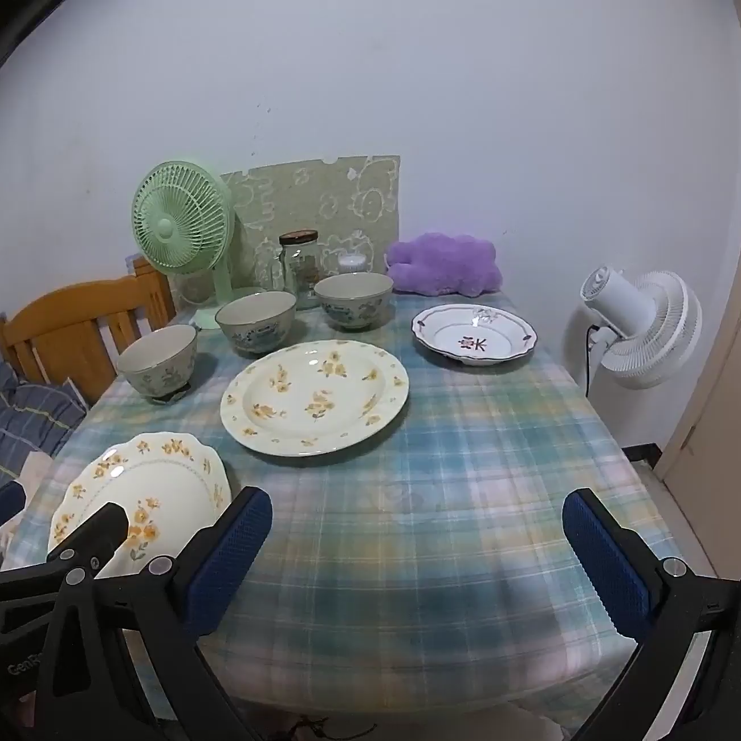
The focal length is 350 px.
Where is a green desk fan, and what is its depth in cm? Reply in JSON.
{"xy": [183, 217], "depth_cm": 40.2}
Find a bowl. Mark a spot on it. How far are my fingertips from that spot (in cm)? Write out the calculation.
Where the fingertips would meet: pixel (418, 487), depth ≈ 12.9 cm
Bowl: pixel (354, 299), depth ≈ 47.0 cm
Forward = object depth - fingertip depth = 47.0 - 12.9 = 34.1 cm
Right of the fingertips ≈ -8.6 cm
Down from the fingertips ≈ -16.2 cm
Total distance = √(forward² + right² + down²) = √(34.1² + (-8.6)² + (-16.2)²) = 38.7 cm
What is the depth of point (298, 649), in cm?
17.5
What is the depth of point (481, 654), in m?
0.176
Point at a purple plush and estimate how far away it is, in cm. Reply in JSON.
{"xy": [433, 263], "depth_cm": 63.5}
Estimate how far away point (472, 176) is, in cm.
61.4
